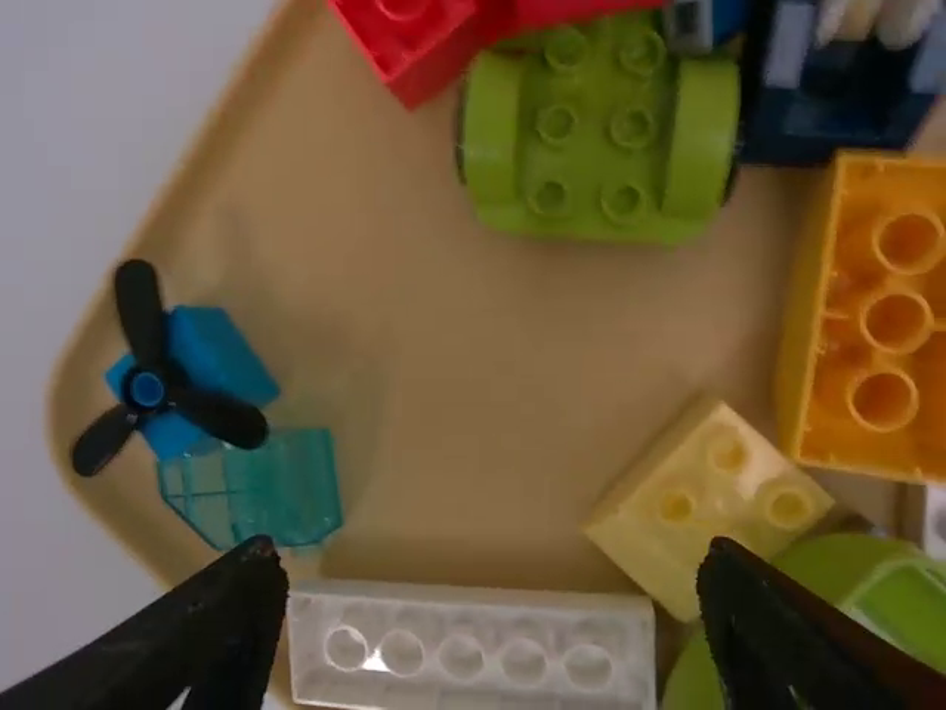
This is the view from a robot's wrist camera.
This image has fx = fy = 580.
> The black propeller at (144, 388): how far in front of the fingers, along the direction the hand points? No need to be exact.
6 cm
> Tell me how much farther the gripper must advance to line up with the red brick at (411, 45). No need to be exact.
9 cm
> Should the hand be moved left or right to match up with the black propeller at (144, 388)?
left
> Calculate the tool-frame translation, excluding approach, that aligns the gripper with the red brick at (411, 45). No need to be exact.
left by 2 cm, up by 8 cm
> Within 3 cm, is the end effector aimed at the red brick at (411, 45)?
no
